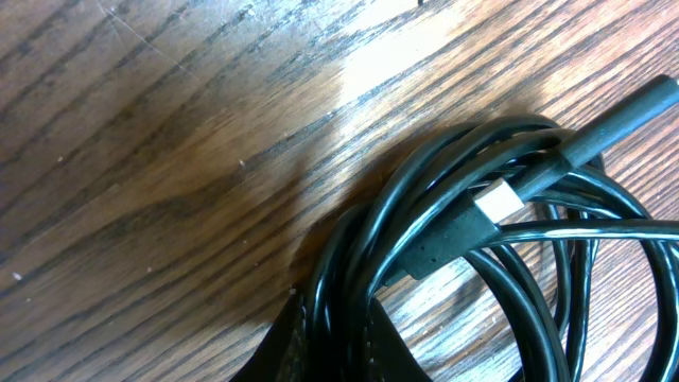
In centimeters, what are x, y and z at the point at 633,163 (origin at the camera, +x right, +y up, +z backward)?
(10.3, 1.0, -11.9)

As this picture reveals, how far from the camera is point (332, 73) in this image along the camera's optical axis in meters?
0.08

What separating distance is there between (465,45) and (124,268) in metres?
0.10

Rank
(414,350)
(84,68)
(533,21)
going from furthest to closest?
(414,350) > (533,21) > (84,68)

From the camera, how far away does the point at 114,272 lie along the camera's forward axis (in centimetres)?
8.2

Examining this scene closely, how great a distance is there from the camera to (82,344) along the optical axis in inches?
3.35

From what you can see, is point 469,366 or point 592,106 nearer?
point 592,106

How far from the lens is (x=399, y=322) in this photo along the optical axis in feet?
0.37

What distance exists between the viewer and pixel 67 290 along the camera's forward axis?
0.08 metres

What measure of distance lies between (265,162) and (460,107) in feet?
0.18

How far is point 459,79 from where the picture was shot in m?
0.09

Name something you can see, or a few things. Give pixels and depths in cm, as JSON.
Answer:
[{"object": "silver-banded plug", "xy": [495, 200], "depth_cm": 8.1}, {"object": "coil", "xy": [446, 180], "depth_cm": 8.3}]

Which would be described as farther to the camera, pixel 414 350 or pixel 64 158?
pixel 414 350

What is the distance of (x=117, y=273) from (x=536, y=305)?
11.1cm

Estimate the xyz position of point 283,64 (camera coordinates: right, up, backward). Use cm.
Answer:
(-1.3, 2.9, -7.8)

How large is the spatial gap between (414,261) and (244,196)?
0.150 feet

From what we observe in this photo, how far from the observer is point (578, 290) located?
0.380ft

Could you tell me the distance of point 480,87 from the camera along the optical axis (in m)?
0.09
